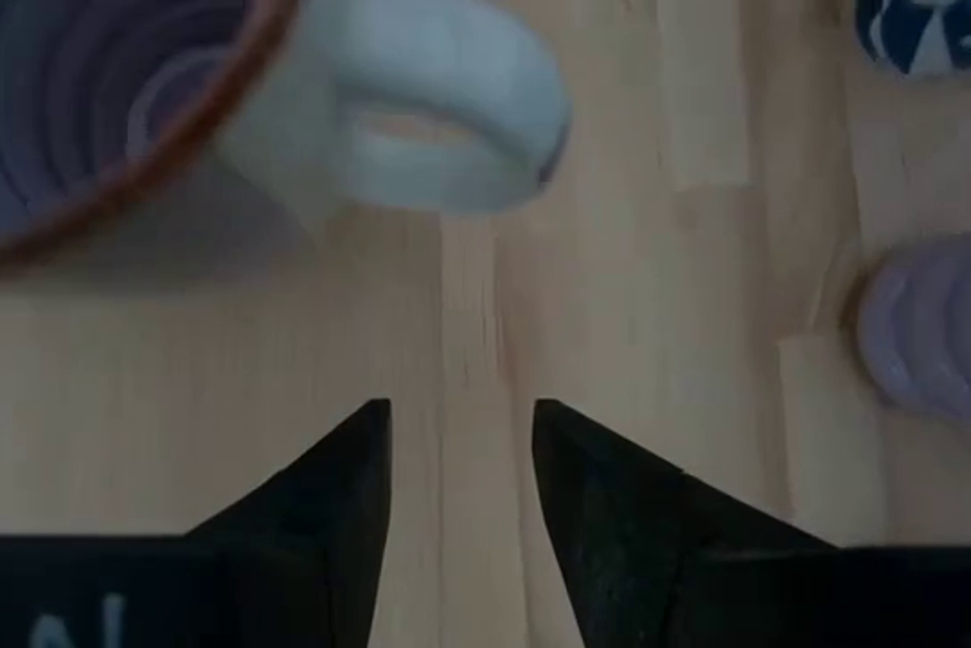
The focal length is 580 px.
Gripper needs to go left or right to reach the ribbed lavender mug at 925,314? Reply in plain English. Answer: With the gripper as reference, the ribbed lavender mug at 925,314 sits to the right.
In gripper-forward terms, how far away is the ribbed lavender mug at 925,314 from the tips? I need it in cm. Round it. Reply in plain English. Answer: In the pointing direction, the distance still to close between the jaws and the ribbed lavender mug at 925,314 is 13 centimetres.
